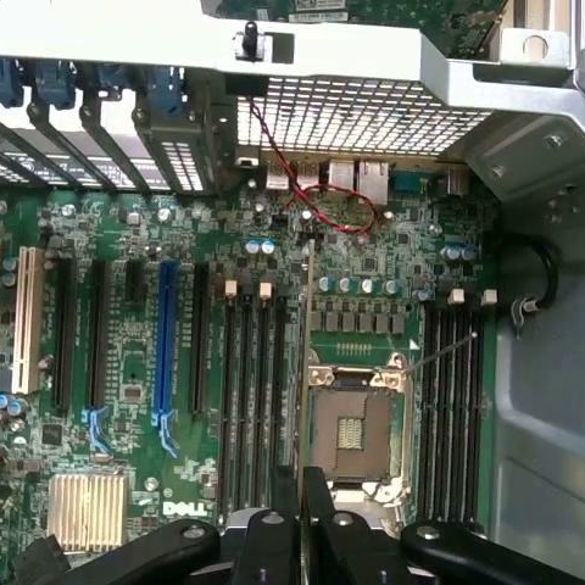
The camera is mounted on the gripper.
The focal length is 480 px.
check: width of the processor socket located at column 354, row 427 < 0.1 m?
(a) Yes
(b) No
a
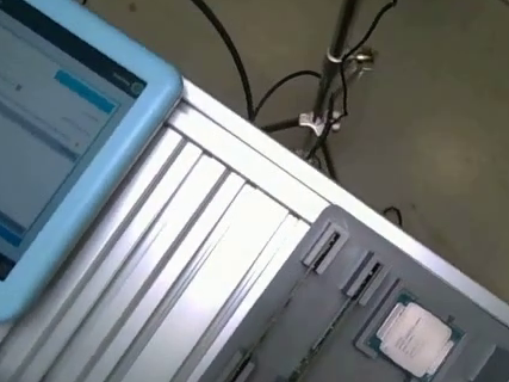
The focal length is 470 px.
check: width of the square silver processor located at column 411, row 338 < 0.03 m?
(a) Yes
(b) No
b
